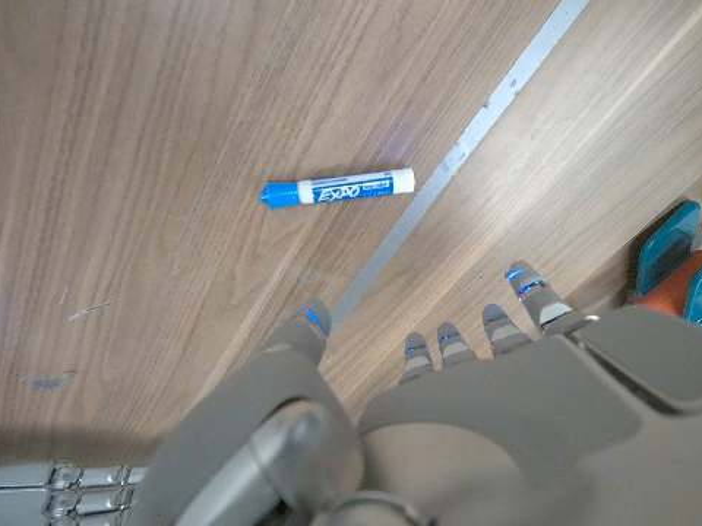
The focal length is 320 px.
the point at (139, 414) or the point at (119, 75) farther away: The point at (139, 414)
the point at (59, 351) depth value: 32.9 cm
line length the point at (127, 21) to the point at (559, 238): 40.1 cm
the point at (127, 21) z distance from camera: 20.7 cm
